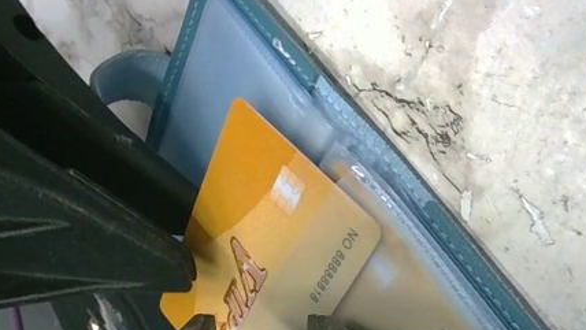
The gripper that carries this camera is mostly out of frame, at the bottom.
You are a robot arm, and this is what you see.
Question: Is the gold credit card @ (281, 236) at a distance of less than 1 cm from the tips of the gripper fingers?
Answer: no

